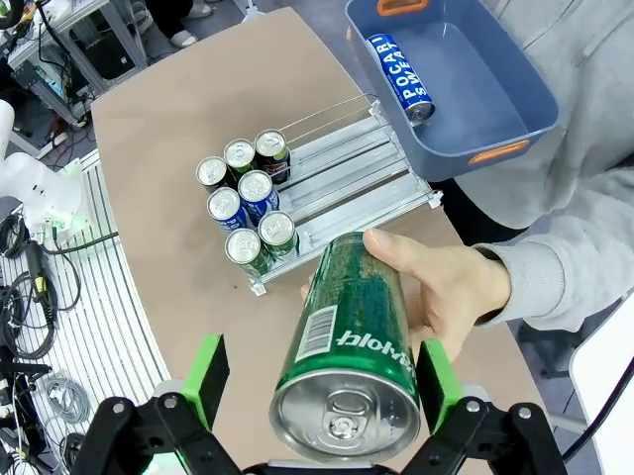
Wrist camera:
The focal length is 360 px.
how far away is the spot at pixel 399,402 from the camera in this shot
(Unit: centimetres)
About 10.5 cm

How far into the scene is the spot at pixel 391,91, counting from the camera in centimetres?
About 37.2 cm

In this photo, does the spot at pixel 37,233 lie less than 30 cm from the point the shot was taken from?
No

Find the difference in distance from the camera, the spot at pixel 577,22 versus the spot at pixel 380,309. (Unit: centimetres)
About 12.9 cm

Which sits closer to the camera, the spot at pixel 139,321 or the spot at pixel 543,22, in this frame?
The spot at pixel 543,22

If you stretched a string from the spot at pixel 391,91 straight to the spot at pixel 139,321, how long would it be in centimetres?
About 72.2 cm

